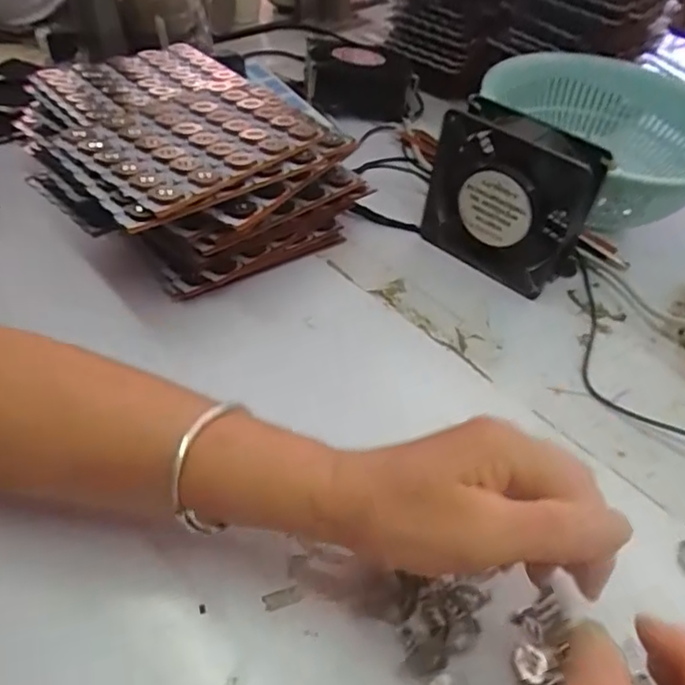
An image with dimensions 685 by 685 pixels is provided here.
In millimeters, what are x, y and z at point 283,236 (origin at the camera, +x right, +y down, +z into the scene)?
(-46, -83, 446)

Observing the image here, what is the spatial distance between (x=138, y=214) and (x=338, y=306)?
0.164 meters

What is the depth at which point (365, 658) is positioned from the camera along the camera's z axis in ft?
0.901

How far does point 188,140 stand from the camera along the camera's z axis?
15.42 inches

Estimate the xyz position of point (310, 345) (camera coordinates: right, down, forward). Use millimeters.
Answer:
(-23, 2, 423)

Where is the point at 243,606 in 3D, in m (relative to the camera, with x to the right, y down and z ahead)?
(-0.049, 0.130, 0.284)

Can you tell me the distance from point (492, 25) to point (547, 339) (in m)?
0.414

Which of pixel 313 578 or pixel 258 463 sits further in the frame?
pixel 313 578

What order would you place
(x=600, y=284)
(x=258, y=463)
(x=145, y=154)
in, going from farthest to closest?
(x=600, y=284) > (x=145, y=154) > (x=258, y=463)

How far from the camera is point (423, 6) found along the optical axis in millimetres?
654

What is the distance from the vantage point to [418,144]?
61.0 cm

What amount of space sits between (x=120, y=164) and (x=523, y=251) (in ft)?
1.033

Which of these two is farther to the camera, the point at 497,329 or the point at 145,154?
the point at 497,329

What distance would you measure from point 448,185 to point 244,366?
0.218 meters

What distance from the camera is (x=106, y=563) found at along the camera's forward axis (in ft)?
0.933

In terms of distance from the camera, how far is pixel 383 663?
10.71 inches

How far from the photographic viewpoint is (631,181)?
42.5 centimetres

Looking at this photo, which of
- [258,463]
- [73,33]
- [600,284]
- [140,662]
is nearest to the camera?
[258,463]

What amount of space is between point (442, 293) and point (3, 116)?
1.449ft

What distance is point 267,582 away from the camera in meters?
0.292

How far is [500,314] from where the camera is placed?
44.8 centimetres

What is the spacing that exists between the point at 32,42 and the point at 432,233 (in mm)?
530
